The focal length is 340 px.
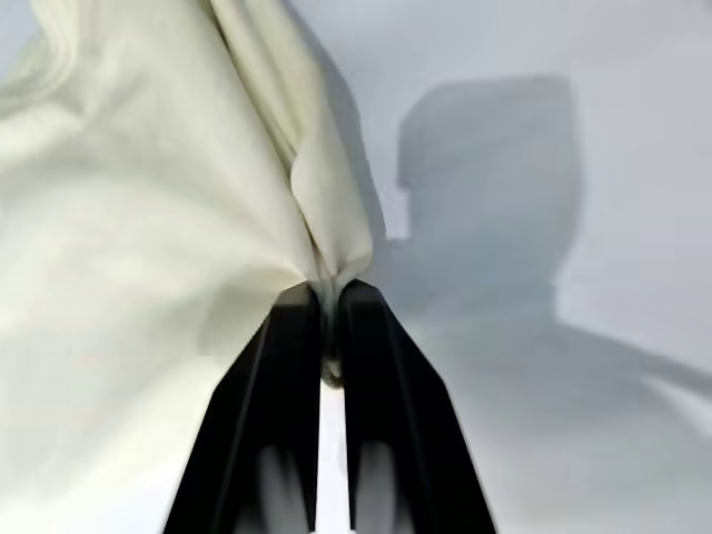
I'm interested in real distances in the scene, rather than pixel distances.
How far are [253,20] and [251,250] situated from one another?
73mm

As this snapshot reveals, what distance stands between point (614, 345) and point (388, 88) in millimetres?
100

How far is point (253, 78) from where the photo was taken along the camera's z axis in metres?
0.11

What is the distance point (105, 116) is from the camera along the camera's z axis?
0.13 meters

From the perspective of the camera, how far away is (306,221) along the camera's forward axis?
0.319 feet

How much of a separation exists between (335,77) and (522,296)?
0.09m

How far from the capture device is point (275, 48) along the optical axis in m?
0.10

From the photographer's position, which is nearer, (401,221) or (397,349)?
(397,349)

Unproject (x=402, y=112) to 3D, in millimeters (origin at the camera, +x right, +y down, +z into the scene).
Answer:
(14, -53, 106)

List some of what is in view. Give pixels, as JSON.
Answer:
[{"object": "cloth", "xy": [168, 200]}]

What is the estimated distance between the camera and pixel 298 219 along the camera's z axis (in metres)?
0.10

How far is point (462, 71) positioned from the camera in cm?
10.1

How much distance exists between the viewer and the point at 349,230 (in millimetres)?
92

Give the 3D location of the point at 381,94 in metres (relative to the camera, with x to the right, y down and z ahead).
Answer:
(0.008, -0.060, 0.107)

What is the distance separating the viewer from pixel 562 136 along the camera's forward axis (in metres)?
0.09

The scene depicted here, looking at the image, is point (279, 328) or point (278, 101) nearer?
point (279, 328)
